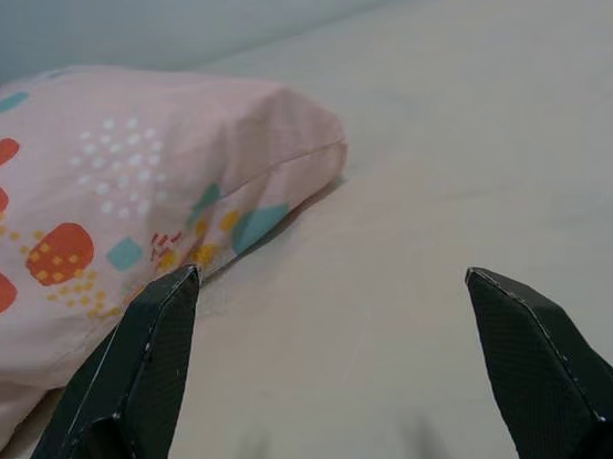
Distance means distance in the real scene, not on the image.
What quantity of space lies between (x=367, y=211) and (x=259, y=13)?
0.63 meters

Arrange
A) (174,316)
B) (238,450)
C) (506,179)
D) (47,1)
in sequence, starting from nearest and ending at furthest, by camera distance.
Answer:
(174,316)
(238,450)
(506,179)
(47,1)

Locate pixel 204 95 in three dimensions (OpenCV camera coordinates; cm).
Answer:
(-6.9, -9.0, 29.7)

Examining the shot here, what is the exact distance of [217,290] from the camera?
0.30m

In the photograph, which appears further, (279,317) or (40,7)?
(40,7)

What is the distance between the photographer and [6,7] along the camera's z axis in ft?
2.58

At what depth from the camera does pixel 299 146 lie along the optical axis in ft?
1.09

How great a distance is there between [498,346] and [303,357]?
0.505 ft

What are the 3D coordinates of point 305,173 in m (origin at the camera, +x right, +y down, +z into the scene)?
(-0.001, -0.043, 0.339)

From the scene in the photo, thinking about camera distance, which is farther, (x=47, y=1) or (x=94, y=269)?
(x=47, y=1)

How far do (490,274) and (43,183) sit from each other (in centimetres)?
24.4

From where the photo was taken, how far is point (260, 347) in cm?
25.4

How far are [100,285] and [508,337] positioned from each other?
224 millimetres

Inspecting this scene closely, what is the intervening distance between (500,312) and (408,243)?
0.19m

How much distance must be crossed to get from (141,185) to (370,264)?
0.15 meters

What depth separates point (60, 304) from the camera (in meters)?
0.24

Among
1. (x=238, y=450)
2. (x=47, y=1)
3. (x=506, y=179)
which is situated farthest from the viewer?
(x=47, y=1)

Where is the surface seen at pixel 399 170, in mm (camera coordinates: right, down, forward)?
(71, -45, 344)

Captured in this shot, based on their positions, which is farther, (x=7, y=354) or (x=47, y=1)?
(x=47, y=1)

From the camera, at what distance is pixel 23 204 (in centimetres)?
24.4

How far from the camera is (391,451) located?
18.8 centimetres

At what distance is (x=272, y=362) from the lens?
0.24m

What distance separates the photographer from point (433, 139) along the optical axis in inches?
14.34
